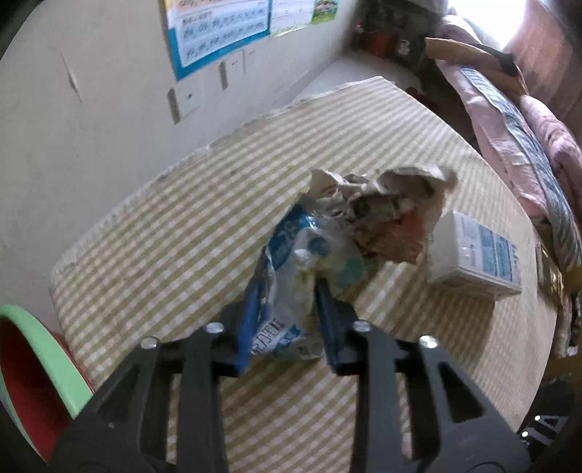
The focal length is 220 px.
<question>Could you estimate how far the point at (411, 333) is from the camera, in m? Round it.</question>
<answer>0.13 m.</answer>
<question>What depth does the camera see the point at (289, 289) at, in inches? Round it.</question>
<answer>4 in.</answer>
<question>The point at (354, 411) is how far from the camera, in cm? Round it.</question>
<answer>11 cm.</answer>
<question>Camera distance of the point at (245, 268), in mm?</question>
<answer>144 mm.</answer>
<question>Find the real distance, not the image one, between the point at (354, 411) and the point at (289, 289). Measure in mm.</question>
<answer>100 mm.</answer>
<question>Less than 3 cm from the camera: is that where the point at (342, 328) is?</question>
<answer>No.</answer>
